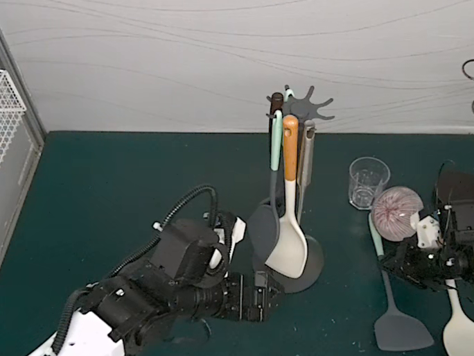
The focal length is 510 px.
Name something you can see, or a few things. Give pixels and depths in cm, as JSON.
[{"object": "cream spatula wooden handle", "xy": [466, 342], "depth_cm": 88.7}, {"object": "cream spoon wooden handle", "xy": [290, 259], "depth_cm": 89.5}, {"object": "steel turner metal handle", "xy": [307, 137], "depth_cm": 70.4}, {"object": "grey utensil rack stand", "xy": [304, 108], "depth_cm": 71.5}]
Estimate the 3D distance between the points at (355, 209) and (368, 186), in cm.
6.1
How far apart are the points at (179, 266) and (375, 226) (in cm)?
57.5
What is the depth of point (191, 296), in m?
0.626
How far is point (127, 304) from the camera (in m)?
0.546
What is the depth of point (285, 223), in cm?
86.4
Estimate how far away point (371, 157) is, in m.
1.083
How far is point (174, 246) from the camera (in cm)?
57.7
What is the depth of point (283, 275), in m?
0.913
